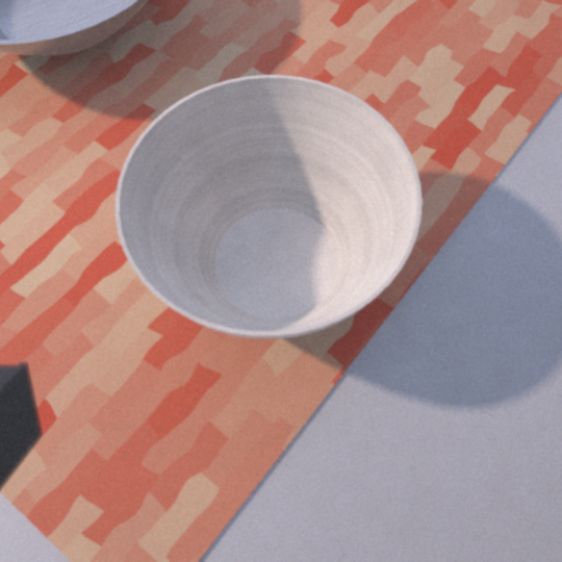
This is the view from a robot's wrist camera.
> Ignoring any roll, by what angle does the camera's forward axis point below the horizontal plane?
~66°
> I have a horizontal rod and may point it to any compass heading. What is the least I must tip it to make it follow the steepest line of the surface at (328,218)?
~58°
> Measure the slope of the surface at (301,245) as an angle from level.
~0°
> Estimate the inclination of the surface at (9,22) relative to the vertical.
~90°
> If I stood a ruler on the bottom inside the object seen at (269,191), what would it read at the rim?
~0.061 m
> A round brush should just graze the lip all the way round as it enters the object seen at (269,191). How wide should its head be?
~0.115 m
